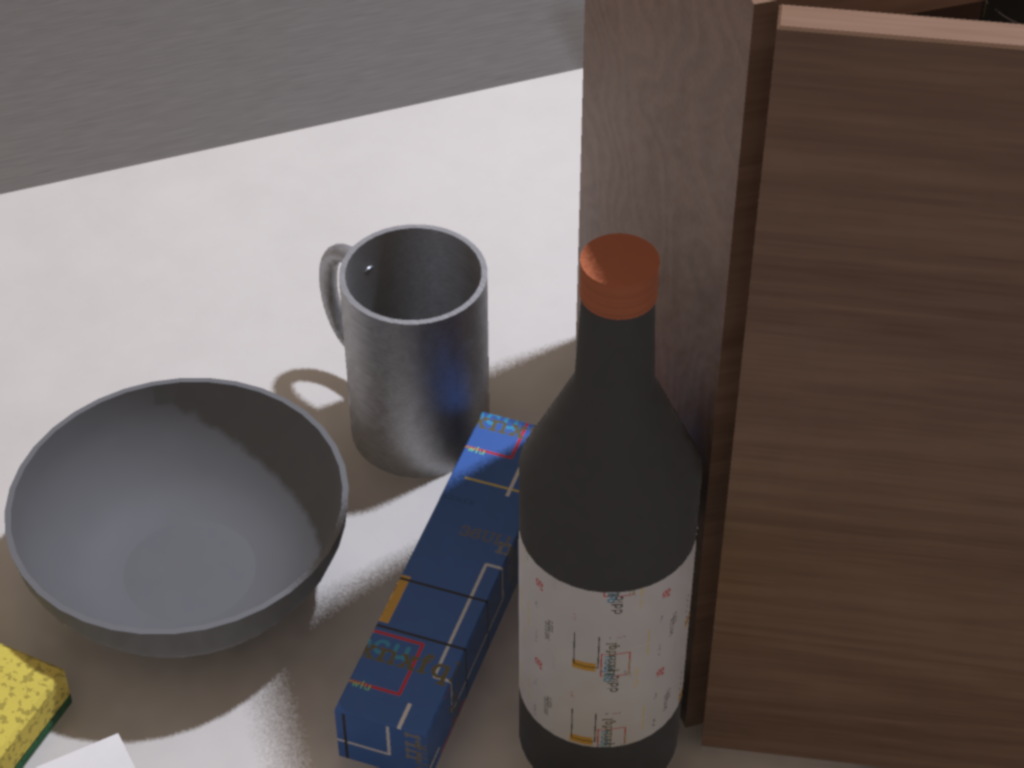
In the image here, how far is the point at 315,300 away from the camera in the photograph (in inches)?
48.09

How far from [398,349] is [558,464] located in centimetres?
22.6

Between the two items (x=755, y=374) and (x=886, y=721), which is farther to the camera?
(x=886, y=721)

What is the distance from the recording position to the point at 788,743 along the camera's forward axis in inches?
38.94

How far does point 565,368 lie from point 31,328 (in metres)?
0.305

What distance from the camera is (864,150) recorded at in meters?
0.738

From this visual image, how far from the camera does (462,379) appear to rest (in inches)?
42.70

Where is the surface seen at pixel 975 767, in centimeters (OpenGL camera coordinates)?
(21.5, -17.8, -98.1)

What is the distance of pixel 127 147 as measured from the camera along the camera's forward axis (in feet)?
9.104

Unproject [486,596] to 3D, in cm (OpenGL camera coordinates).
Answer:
(-1.2, -10.2, -101.9)

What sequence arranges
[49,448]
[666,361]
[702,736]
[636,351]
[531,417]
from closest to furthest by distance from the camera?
[636,351]
[666,361]
[702,736]
[49,448]
[531,417]

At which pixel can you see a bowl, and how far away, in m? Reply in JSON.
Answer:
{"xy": [178, 515], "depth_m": 1.100}

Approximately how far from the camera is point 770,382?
0.825 metres

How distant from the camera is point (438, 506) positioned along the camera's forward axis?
106.0cm

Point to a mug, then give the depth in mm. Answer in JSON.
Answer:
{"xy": [411, 363], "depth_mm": 1064}

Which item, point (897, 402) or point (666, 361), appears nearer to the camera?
point (897, 402)

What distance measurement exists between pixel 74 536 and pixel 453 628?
8.26 inches

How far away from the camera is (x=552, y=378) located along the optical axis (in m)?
1.176

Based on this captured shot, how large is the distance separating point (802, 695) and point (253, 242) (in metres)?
0.468
